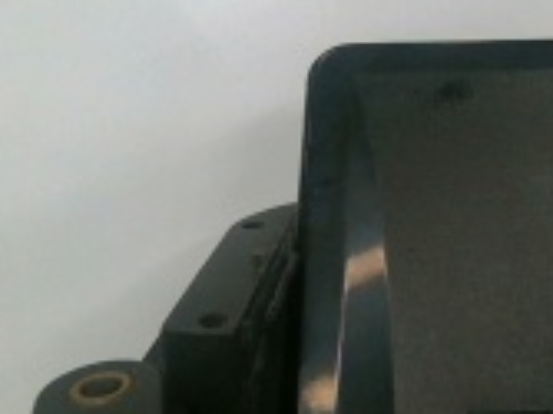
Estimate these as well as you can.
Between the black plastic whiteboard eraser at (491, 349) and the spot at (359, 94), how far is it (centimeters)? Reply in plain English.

Approximately 3.5 cm.

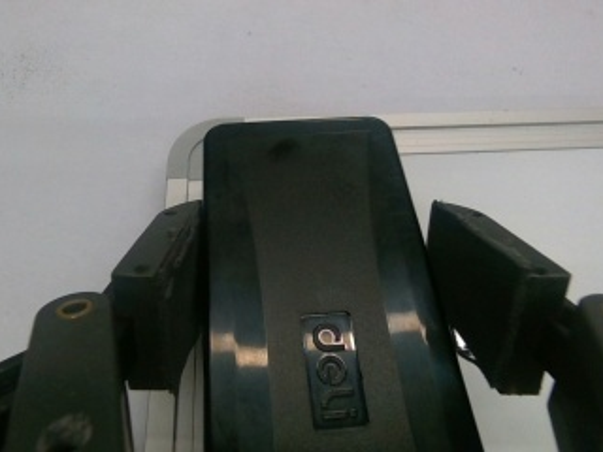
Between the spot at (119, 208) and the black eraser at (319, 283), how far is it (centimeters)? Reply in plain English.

Approximately 8.9 cm.

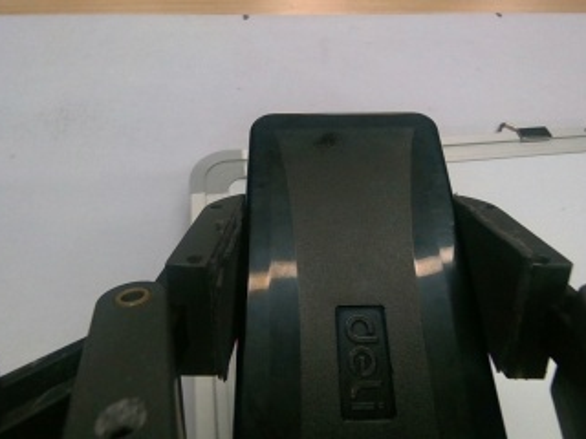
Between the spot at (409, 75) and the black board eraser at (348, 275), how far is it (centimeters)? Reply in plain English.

Approximately 22.3 cm.

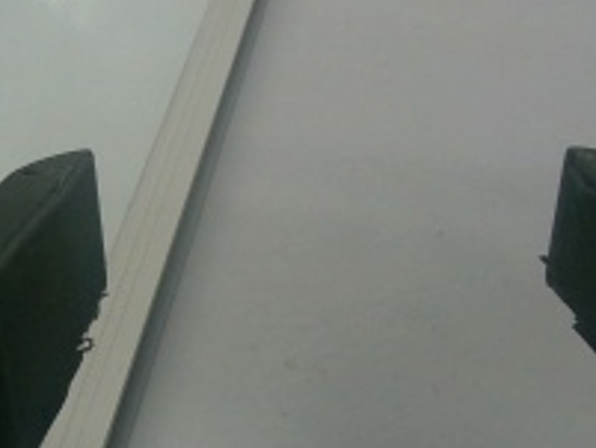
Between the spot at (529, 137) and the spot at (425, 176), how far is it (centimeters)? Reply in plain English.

Approximately 3.8 cm.

